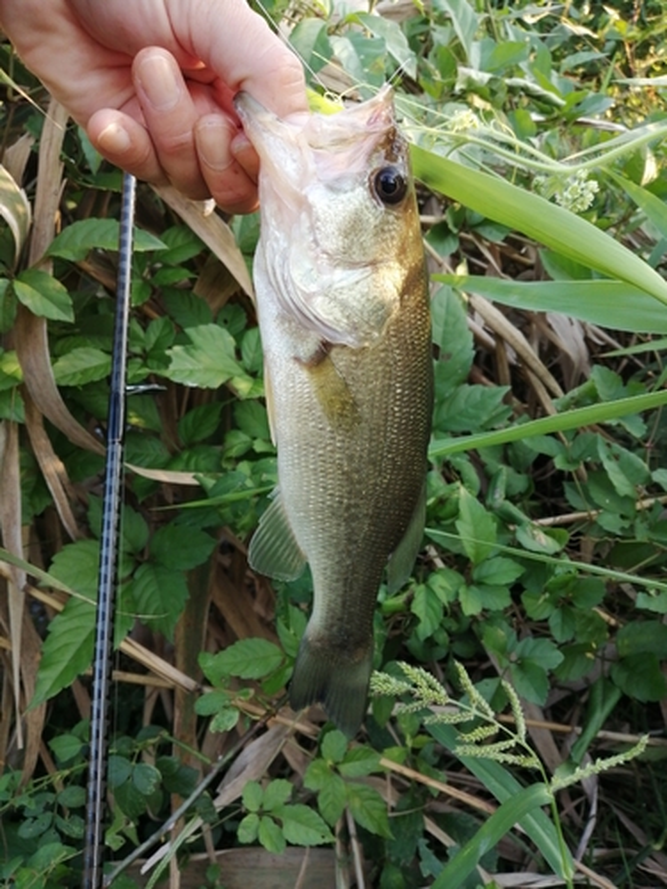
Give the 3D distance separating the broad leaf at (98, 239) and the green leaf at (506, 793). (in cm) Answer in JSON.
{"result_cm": 34.2}

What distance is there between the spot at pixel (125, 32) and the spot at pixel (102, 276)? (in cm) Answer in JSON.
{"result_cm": 18.1}

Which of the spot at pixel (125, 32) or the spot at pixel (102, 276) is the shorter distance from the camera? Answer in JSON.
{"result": "spot at pixel (125, 32)"}

